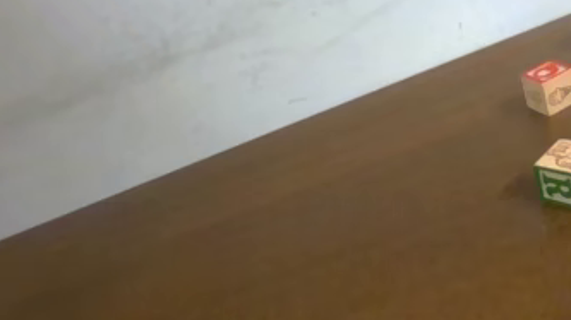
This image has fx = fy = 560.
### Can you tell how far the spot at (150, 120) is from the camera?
62.8 centimetres

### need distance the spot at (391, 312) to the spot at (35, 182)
49.0 centimetres

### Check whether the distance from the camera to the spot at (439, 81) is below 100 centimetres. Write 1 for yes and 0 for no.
1

